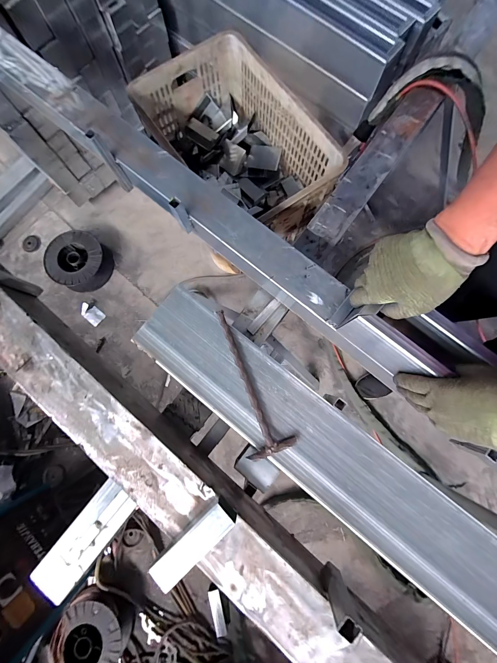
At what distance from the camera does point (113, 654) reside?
2.964 feet

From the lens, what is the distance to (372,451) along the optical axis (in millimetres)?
464

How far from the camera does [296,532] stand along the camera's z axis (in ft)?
3.46

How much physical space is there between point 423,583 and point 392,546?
0.07 metres

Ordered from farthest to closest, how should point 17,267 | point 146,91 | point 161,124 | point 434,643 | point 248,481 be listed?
1. point 17,267
2. point 434,643
3. point 161,124
4. point 146,91
5. point 248,481

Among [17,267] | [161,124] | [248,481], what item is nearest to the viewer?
[248,481]

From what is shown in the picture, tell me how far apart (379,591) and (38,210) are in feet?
7.37

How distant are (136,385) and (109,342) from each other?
237 mm

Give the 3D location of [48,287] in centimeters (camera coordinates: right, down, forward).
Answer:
(-94.8, -21.0, 124.2)

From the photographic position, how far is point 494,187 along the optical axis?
0.27 metres

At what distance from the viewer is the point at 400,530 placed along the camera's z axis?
1.457 feet

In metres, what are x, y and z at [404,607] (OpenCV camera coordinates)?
(0.619, 1.093, 1.038)

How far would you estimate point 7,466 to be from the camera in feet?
3.28

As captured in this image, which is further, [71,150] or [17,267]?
[17,267]

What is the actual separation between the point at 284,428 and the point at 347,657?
32.1 cm

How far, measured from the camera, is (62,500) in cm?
100.3

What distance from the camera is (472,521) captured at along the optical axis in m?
0.44

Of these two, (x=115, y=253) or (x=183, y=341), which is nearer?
(x=183, y=341)

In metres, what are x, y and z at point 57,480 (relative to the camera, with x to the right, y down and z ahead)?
(-0.767, 0.596, 1.051)

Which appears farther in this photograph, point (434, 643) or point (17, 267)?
point (17, 267)

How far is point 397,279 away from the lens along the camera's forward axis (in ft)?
1.05

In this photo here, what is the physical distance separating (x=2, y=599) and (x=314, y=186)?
1306 millimetres

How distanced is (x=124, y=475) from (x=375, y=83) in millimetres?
1103
